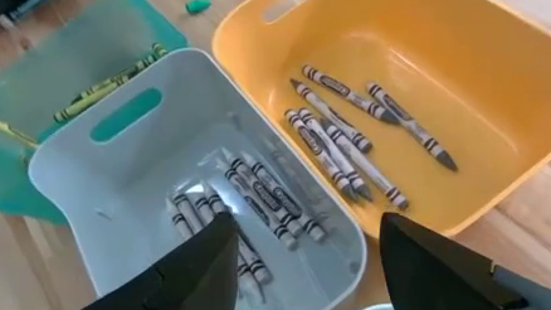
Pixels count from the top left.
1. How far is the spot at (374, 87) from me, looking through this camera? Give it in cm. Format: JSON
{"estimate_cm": 30.9}
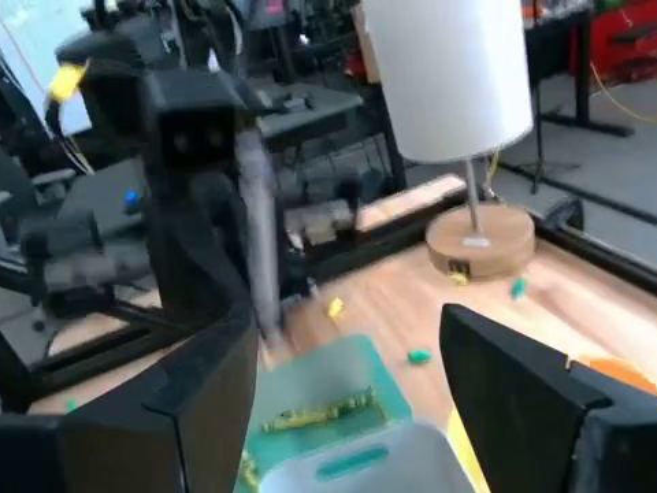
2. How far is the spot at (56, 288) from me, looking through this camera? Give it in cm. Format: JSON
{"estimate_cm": 22.2}
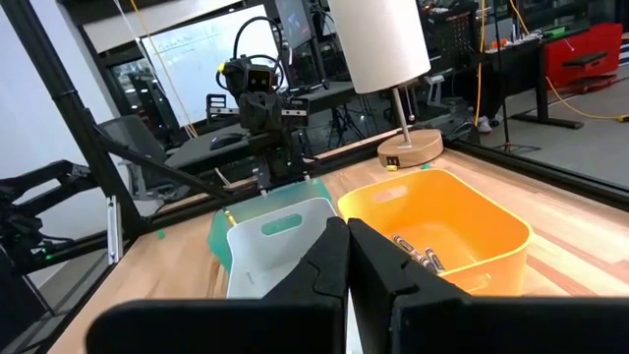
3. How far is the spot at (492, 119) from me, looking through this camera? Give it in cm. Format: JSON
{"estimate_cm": 303.5}
